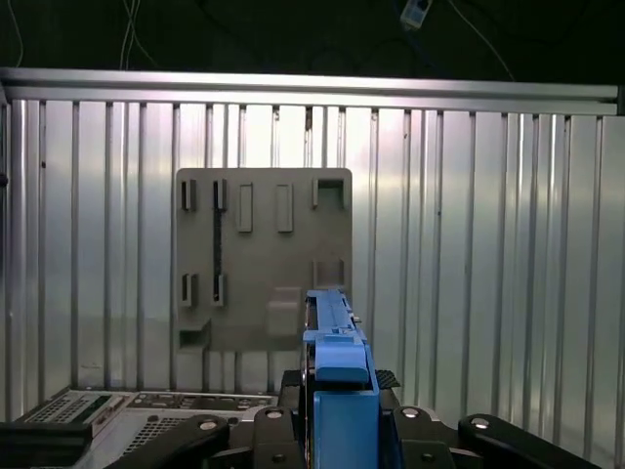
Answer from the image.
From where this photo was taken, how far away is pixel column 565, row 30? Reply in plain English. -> Looking through the camera, pixel column 565, row 30 is about 1293 mm away.
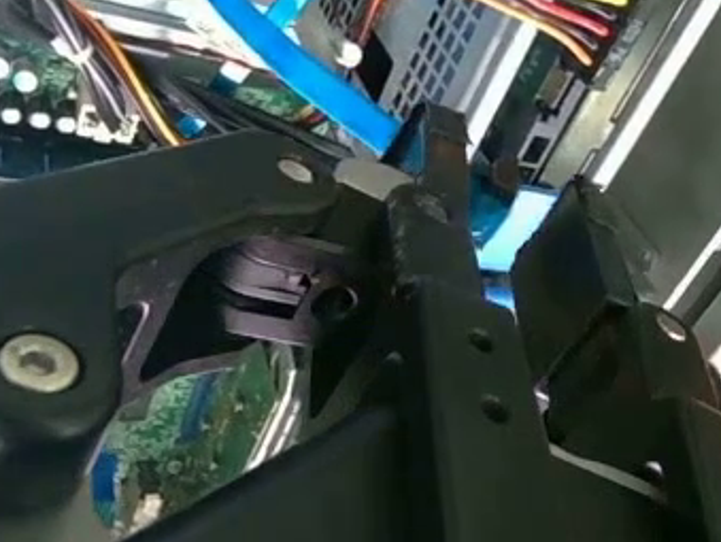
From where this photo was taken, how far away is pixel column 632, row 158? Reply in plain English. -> Looking through the camera, pixel column 632, row 158 is about 290 mm away.
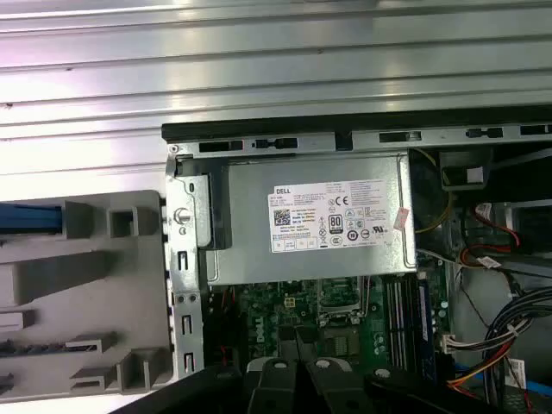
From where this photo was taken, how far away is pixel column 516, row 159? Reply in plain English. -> Looking through the camera, pixel column 516, row 159 is about 278 mm away.
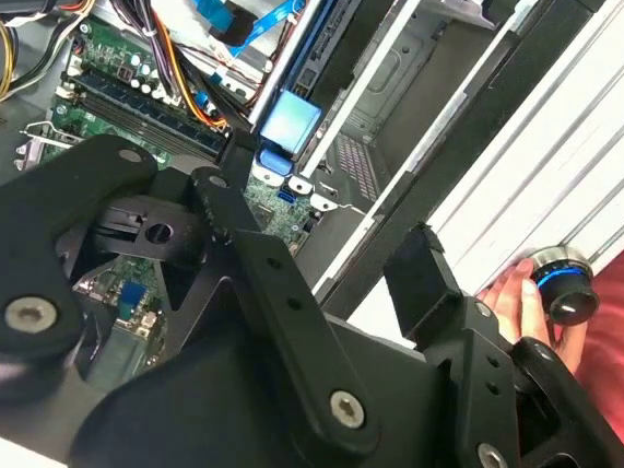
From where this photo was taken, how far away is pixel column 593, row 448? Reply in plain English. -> Looking through the camera, pixel column 593, row 448 is about 86 mm away.
